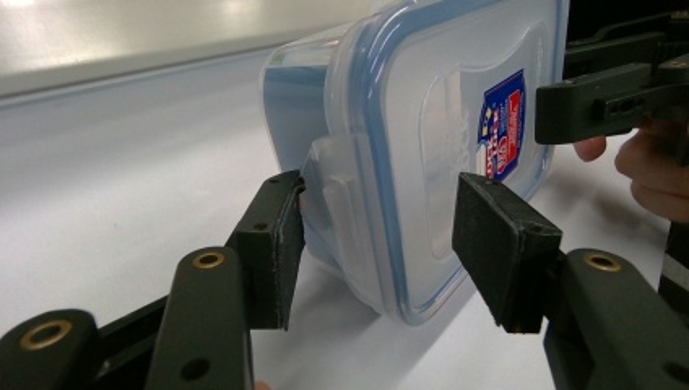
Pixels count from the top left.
Operator: For my depth test, please say which of the spot at (660, 192) and the spot at (605, 355) is the farther object. Answer in a sentence.
Robot: The spot at (660, 192) is the more distant one.
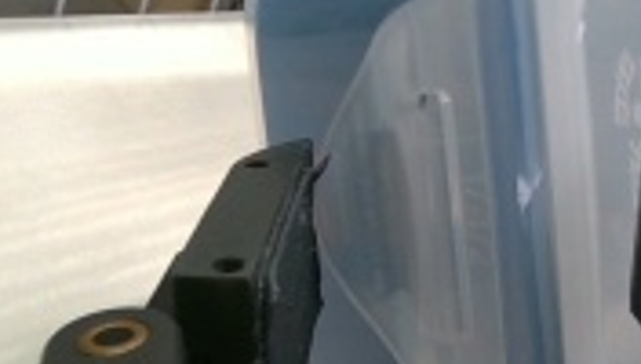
Operator: For my depth test, please say which of the spot at (406, 74) and the spot at (264, 234) is the farther object. Answer in a sentence.
Robot: The spot at (406, 74) is the more distant one.
